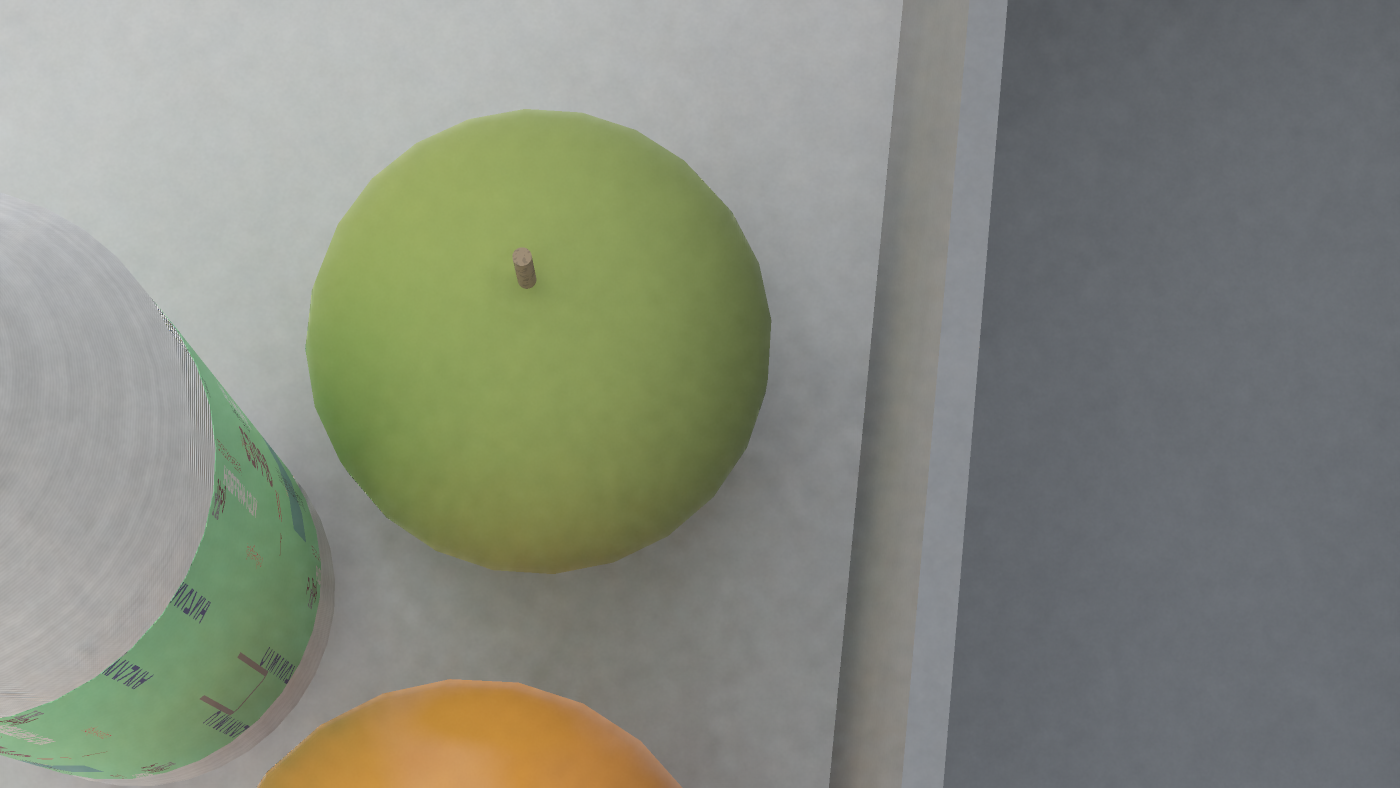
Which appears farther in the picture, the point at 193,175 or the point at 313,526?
the point at 193,175

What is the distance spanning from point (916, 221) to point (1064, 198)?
0.268ft

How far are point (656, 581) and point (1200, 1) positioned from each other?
0.435ft

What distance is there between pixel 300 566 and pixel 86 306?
0.290 ft

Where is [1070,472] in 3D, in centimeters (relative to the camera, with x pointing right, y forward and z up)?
(5.8, 35.2, -1.2)

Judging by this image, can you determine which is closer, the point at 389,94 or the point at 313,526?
the point at 313,526

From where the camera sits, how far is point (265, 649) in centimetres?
30.7

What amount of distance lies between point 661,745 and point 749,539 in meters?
0.035

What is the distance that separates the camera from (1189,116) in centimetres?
36.6

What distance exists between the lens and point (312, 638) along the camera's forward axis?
0.334m

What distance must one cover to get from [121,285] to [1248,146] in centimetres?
19.8

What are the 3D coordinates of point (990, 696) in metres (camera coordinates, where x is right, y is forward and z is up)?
(0.045, 0.343, -0.047)

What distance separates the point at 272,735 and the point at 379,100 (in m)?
0.105

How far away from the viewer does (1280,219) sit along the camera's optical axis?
1.188 feet

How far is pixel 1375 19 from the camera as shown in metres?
0.371

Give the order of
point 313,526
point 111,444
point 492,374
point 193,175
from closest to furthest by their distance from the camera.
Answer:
point 111,444, point 492,374, point 313,526, point 193,175

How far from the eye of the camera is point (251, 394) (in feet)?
1.169

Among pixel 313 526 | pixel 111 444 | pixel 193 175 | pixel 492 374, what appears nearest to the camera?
pixel 111 444

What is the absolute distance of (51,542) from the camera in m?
0.227

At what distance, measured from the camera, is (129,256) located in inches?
14.24

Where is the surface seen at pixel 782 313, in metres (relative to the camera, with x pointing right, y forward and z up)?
(0.013, 0.361, 0.013)

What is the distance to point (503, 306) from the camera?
0.296m

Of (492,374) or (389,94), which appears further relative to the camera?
(389,94)
